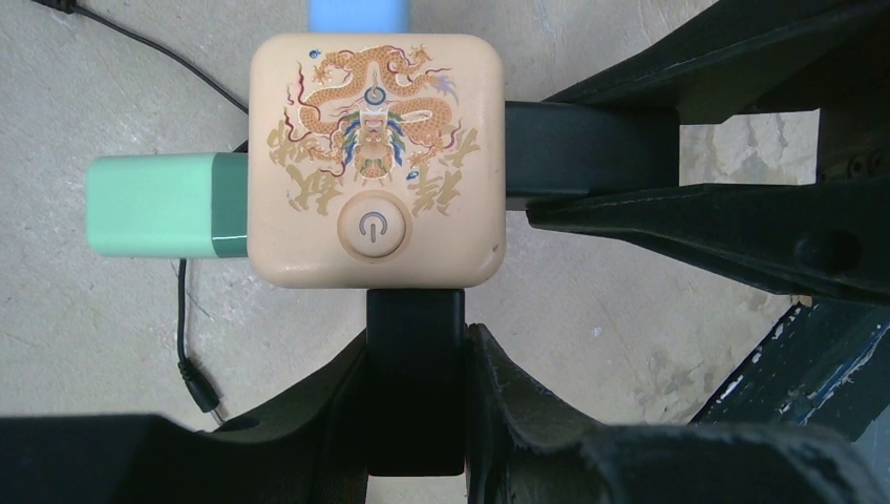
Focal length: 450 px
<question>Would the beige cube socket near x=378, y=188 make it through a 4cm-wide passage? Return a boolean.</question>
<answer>False</answer>
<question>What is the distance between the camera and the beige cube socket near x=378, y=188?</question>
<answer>Around 9.4cm</answer>
